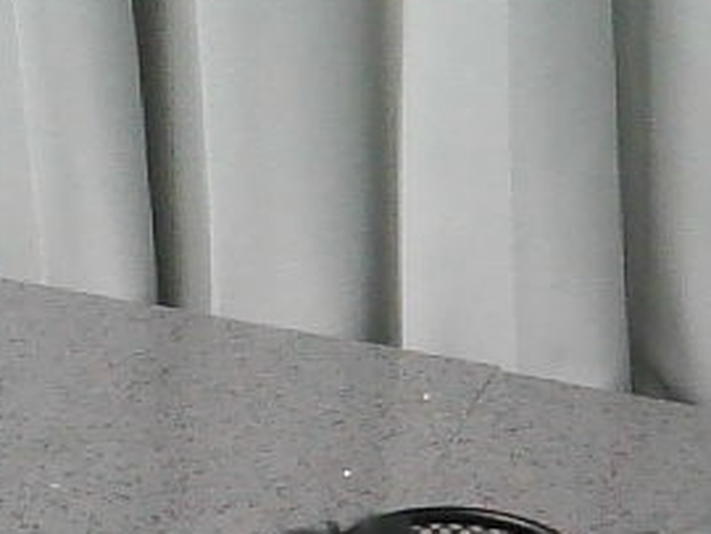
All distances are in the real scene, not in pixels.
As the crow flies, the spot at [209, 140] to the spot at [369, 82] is 9.5 centimetres.
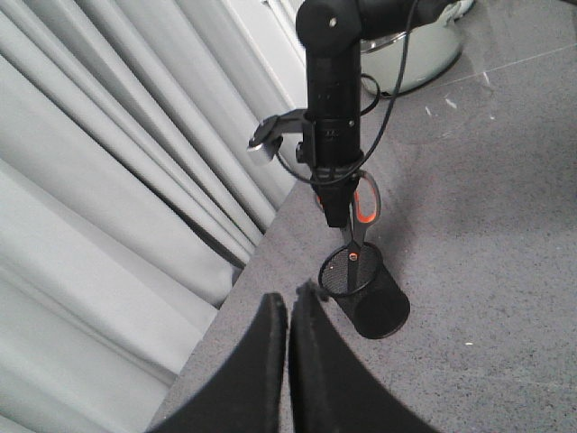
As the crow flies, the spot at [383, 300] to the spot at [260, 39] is 67.4 centimetres.
